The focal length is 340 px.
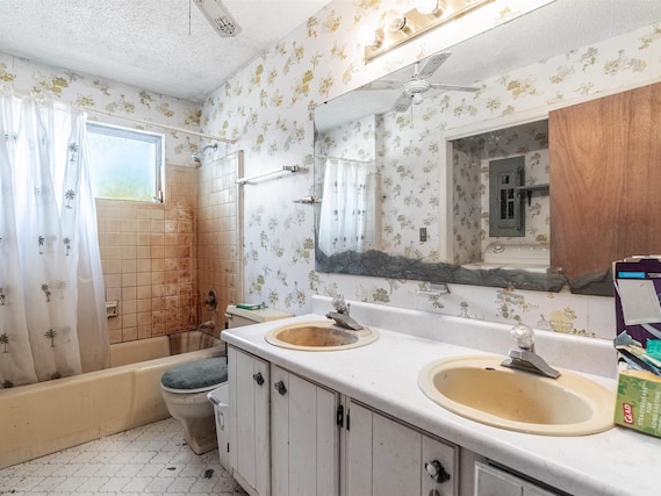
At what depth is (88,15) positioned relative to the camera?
1.81 metres

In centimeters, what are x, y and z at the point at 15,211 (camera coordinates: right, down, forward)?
(-168, -19, 178)

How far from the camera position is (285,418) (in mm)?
1150

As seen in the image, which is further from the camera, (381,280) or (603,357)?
(381,280)

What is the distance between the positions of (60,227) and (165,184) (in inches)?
39.6

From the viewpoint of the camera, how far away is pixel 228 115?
2.57m

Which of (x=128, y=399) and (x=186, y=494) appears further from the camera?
(x=128, y=399)

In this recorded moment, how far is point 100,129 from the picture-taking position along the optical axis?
2575 millimetres

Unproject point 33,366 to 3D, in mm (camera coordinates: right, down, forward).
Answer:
(-1611, 642, 1803)

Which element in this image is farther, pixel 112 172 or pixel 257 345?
pixel 112 172

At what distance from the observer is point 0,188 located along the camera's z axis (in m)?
1.73

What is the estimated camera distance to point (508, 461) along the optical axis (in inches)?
24.7

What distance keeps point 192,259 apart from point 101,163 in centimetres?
101

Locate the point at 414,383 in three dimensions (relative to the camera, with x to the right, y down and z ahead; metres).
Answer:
(0.22, 0.36, 0.90)

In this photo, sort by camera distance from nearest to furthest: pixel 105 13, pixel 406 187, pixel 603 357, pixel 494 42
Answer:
pixel 603 357, pixel 494 42, pixel 406 187, pixel 105 13

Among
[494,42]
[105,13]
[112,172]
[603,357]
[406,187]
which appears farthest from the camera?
[112,172]

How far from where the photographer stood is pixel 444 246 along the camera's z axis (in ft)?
4.35

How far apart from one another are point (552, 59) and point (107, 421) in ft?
8.73

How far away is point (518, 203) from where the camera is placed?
3.72ft

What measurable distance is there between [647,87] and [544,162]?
280mm

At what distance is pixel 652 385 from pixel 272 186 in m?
1.90

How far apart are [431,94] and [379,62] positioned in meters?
0.36

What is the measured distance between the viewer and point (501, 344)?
1.12 meters
